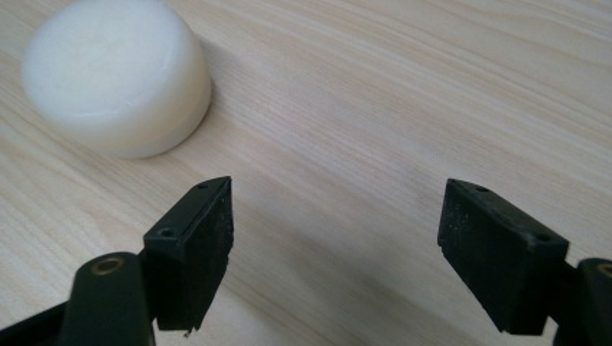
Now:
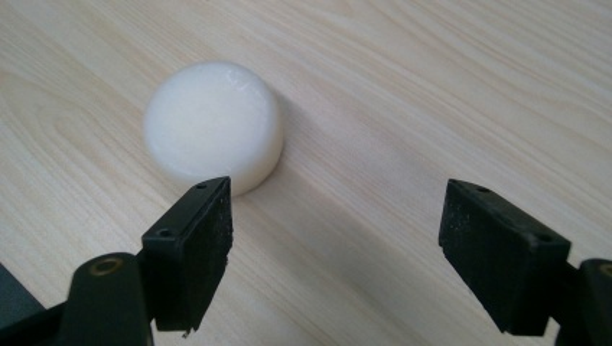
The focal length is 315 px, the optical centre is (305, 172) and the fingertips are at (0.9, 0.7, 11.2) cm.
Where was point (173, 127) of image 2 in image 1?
[59, 65]
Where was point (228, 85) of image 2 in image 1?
[132, 13]
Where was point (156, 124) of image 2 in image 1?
[38, 68]
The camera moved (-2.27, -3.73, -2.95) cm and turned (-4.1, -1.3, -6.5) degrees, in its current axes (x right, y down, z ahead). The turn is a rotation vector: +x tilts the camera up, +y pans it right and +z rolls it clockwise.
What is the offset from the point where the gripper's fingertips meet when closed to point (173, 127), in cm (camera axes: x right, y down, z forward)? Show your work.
Match in image 1: (59, 65)
Lens distortion: small
With the camera's turn undone = (59, 65) rotated by (4.1, 1.3, 6.5) degrees = (78, 14)
Disparity in y = 14 − 127 = -113 px
Pixels from centre = 14 − 172 = -158 px
Depth = (focal length × move down − pixels from centre × move ahead) ÷ disparity = (315 × (-3.73) − (-158) × (-2.95)) ÷ (-113) = (-1174.95 − 466.1) ÷ (-113) = -1641.05 ÷ (-113) = 14.5 cm
Right of the camera = (x − centre x) × depth ÷ focal length = (173 − 305) × 14.5 ÷ 315 = -6.1 cm
Down from the camera = (y − centre y) × depth ÷ focal length = (127 − 172) × 14.5 ÷ 315 = -2.1 cm
Offset = (right, down, depth) − fingertips = (-6.1, -2.1, 14.5) − (0.9, 0.7, 11.2) = (-7.0, -2.8, 3.3) cm
Between the fingers? no
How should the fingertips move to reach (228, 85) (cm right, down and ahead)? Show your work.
Match in image 1: (132, 13)
Lens distortion: small
With the camera's turn undone = (132, 13) rotated by (4.1, 1.3, 6.5) degrees = (155, -33)
Disparity in y = -33 − 85 = -118 px
Pixels from centre = -33 − 172 = -205 px
Depth = (focal length × move down − pixels from centre × move ahead) ÷ disparity = (315 × (-3.73) − (-205) × (-2.95)) ÷ (-118) = (-1174.95 − 604.75) ÷ (-118) = -1779.7 ÷ (-118) = 15.1 cm
Right of the camera = (x − centre x) × depth ÷ focal length = (228 − 305) × 15.1 ÷ 315 = -3.7 cm
Down from the camera = (y − centre y) × depth ÷ focal length = (85 − 172) × 15.1 ÷ 315 = -4.2 cm
Offset = (right, down, depth) − fingertips = (-3.7, -4.2, 15.1) − (0.9, 0.7, 11.2) = (-4.6, -4.9, 3.9) cm
Between the fingers? no
